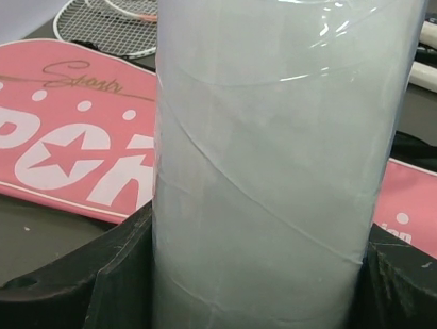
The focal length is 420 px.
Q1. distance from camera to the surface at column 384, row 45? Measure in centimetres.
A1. 7.3 cm

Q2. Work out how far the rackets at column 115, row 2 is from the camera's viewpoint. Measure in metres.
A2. 0.683 m

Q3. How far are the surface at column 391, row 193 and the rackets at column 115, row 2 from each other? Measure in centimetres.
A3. 54.1 cm

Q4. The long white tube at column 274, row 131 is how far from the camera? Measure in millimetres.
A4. 76 mm

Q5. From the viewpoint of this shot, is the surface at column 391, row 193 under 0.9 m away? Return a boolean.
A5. true

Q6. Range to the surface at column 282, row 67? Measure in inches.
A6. 2.8 in

